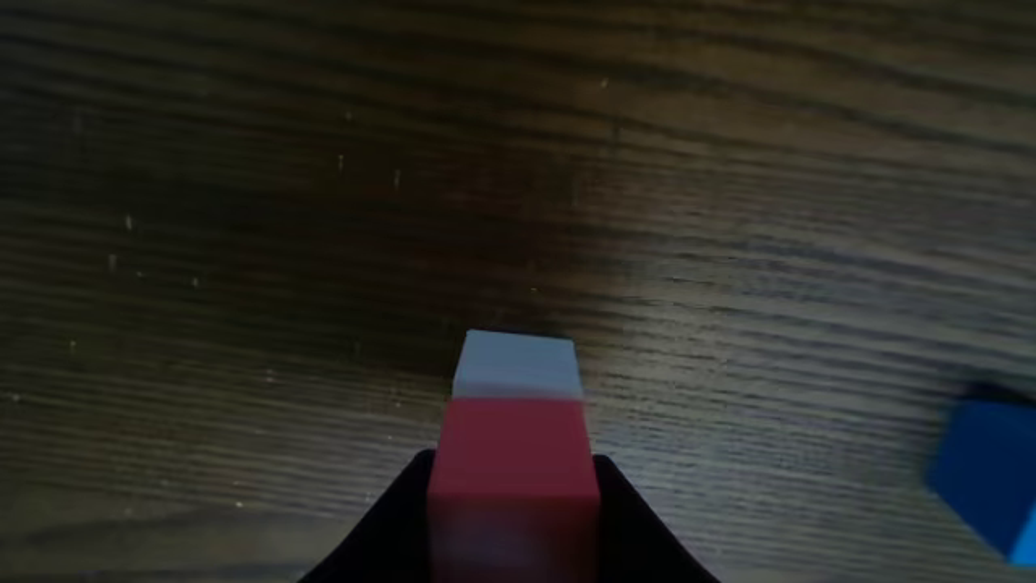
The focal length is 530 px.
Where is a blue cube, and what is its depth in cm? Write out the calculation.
Location: (983, 468)
Edges: (981, 400), (981, 536)
Apparent size = 536 − 400 = 136 px
Actual size ≈ 3.1 cm
Distance = focal length × actual size / apparent size = 530 × 3.1 / 136 = 12.1 cm
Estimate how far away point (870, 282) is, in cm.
12.1
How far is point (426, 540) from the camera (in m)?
0.077
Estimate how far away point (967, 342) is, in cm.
12.4
